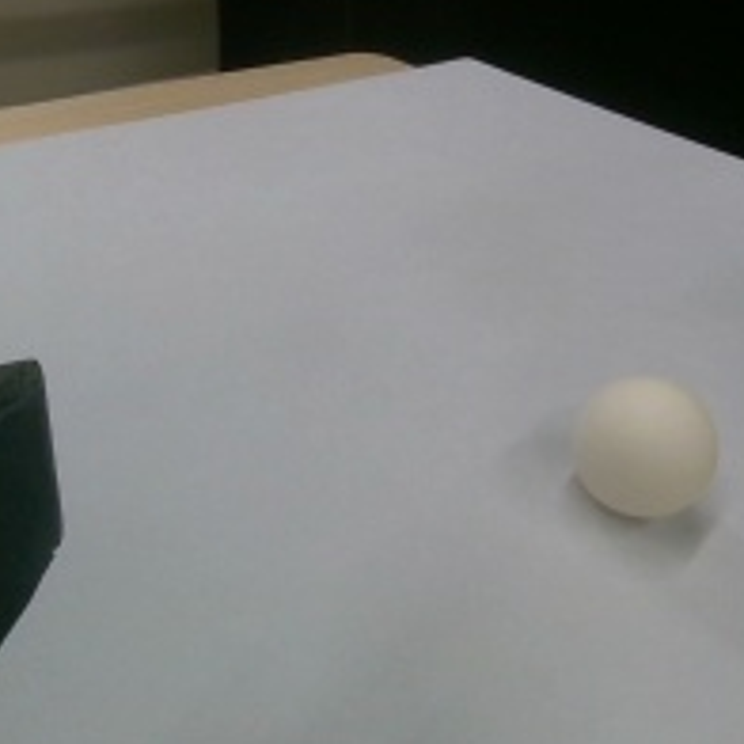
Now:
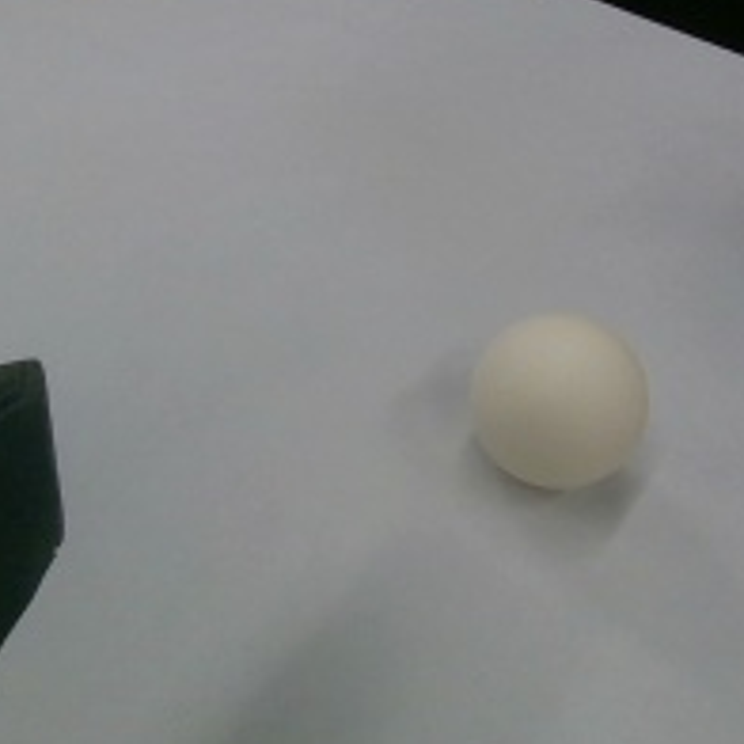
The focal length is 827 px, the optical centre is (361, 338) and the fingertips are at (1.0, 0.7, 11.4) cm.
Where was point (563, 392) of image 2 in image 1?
[649, 435]
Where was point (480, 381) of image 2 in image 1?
[579, 428]
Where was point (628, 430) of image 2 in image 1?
[703, 471]
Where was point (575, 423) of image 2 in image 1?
[659, 461]
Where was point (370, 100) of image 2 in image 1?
[468, 214]
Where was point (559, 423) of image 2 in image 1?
[646, 459]
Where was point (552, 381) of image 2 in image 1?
[639, 426]
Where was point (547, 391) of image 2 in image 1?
[636, 433]
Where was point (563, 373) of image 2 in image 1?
[648, 420]
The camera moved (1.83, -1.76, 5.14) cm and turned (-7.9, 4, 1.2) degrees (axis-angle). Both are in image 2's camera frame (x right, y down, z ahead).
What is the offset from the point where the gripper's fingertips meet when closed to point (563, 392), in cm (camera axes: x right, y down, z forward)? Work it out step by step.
Same point in image 1: (649, 435)
Lens distortion: small
Without the rotation = (649, 435) rotated by (7.9, -4, -1.2) degrees = (585, 314)
Disparity in y = 314 - 392 = -78 px
Pixels from centre = 314 - 338 = -24 px
Depth = (focal length * move down - pixels from centre * move ahead) / disparity = (827 * (-1.76) - (-24) * 5.14) / (-78) = (-1455.52 - (-123.36)) / (-78) = -1332.16 / (-78) = 17.1 cm
Right of the camera = (x - centre x) * depth / focal length = (563 - 361) * 17.1 / 827 = 4.2 cm
Down from the camera = (y - centre y) * depth / focal length = (392 - 338) * 17.1 / 827 = 1.1 cm
From the fingertips = (right, down, depth) - fingertips = (4.2, 1.1, 17.1) - (1.0, 0.7, 11.4) = (3.2, 0.4, 5.7) cm
Between the fingers? no
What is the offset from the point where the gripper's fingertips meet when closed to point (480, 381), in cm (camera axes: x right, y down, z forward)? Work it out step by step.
Same point in image 1: (579, 428)
Lens distortion: small
Without the rotation = (579, 428) rotated by (7.9, -4, -1.2) degrees = (518, 309)
Disparity in y = 309 - 381 = -72 px
Pixels from centre = 309 - 338 = -29 px
Depth = (focal length * move down - pixels from centre * move ahead) / disparity = (827 * (-1.76) - (-29) * 5.14) / (-72) = (-1455.52 - (-149.06)) / (-72) = -1306.46 / (-72) = 18.1 cm
Right of the camera = (x - centre x) * depth / focal length = (480 - 361) * 18.1 / 827 = 2.6 cm
Down from the camera = (y - centre y) * depth / focal length = (381 - 338) * 18.1 / 827 = 0.9 cm
From the fingertips = (right, down, depth) - fingertips = (2.6, 0.9, 18.1) - (1.0, 0.7, 11.4) = (1.6, 0.2, 6.7) cm
Between the fingers? no
